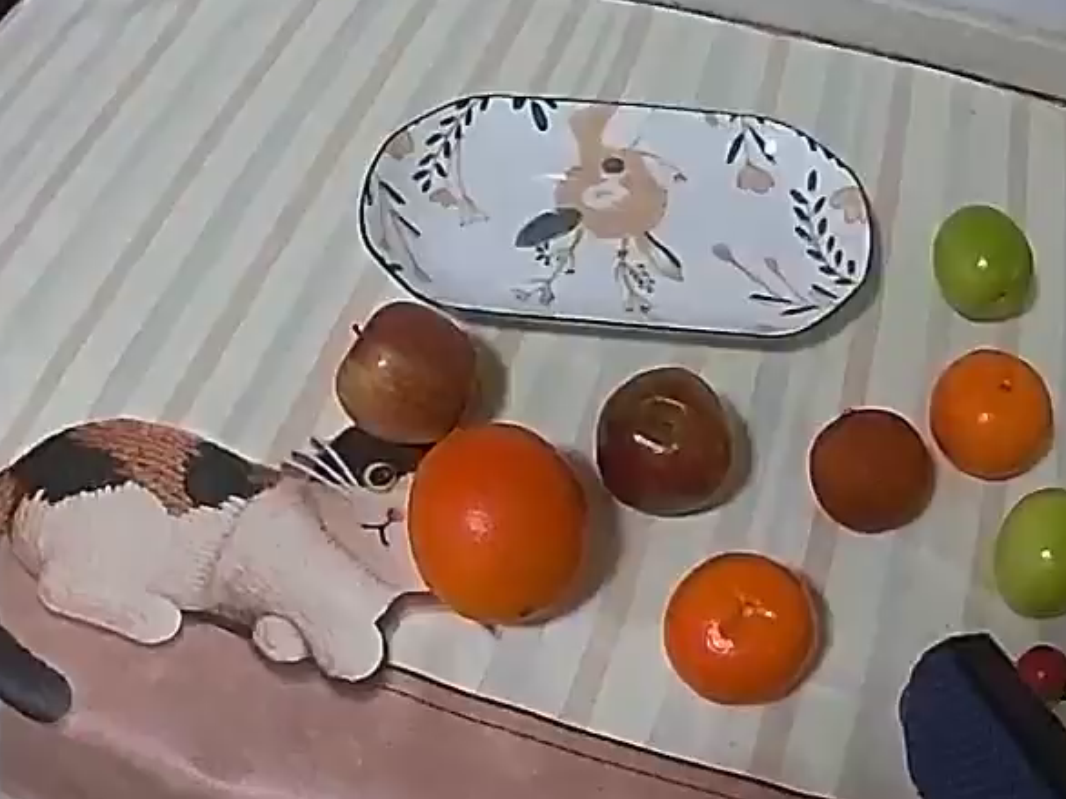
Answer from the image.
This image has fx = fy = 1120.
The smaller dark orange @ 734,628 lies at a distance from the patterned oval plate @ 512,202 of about 0.284 metres.
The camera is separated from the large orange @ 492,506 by 0.454 metres.
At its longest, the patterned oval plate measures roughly 0.279 metres.
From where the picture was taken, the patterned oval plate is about 0.626 metres away.
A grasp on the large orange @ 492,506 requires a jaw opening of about 0.076 metres.
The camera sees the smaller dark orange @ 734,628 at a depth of 0.431 metres.
